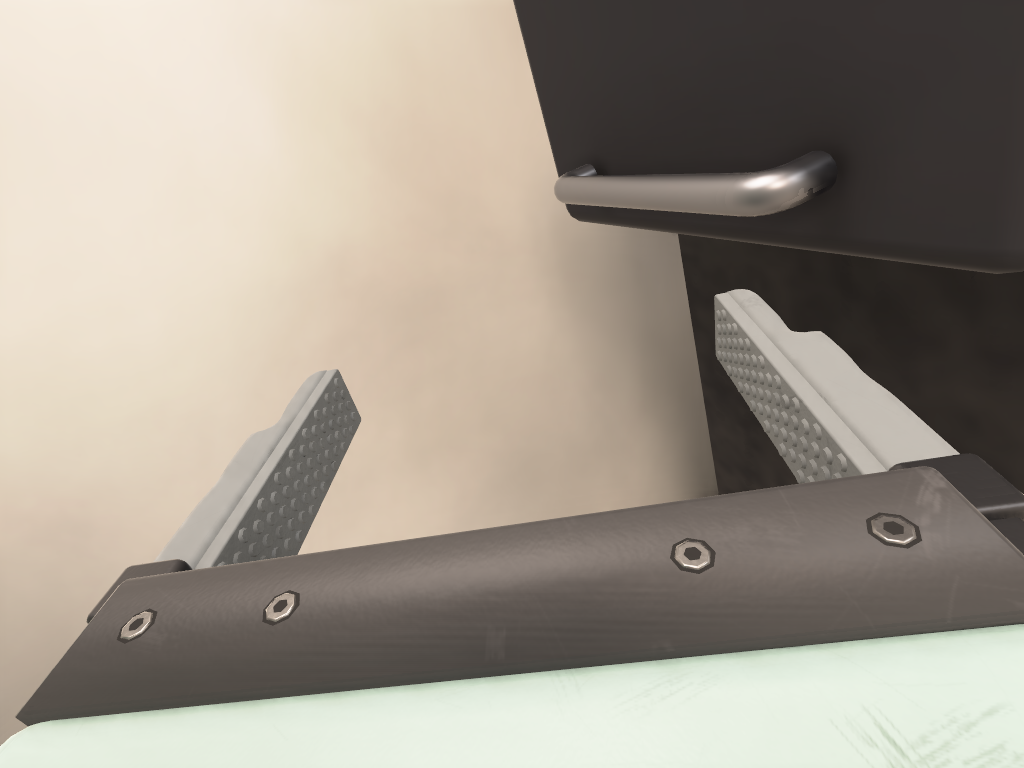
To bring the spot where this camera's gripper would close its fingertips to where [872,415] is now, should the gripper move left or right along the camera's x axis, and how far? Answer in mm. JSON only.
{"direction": "right", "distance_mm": 57}

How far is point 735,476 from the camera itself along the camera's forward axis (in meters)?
0.472

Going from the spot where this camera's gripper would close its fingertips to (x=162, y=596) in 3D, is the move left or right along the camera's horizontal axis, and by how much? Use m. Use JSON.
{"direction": "left", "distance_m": 0.052}

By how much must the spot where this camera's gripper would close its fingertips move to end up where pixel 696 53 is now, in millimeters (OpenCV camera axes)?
(57, -102, 15)

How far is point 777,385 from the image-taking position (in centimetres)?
10.4

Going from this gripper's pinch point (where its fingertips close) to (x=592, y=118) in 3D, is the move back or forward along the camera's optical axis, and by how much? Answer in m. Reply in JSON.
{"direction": "forward", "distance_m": 0.080}

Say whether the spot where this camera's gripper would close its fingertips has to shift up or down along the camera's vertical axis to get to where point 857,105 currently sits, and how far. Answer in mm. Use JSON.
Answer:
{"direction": "up", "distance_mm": 65}

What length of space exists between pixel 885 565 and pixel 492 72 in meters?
0.504

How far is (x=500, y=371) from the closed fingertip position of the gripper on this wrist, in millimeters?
410

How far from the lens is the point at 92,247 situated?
0.383 m

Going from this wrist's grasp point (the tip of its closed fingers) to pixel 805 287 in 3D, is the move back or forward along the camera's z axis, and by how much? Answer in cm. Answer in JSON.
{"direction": "forward", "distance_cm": 15.4}

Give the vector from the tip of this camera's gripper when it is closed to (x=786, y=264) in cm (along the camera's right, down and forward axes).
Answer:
(16.4, -6.6, 15.8)

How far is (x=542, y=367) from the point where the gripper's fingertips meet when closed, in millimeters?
432

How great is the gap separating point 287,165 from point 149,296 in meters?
0.153

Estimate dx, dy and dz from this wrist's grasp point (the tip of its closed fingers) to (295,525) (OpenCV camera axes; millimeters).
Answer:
(-54, 40, -34)

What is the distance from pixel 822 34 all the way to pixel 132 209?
448 mm

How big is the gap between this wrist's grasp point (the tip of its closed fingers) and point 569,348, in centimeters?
44.2

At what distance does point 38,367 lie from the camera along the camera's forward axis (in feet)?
1.295

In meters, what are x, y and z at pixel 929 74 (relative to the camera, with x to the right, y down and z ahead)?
(0.095, -0.070, 0.116)

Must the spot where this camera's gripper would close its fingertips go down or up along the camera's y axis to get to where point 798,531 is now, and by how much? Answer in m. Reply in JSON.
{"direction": "down", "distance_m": 0.023}
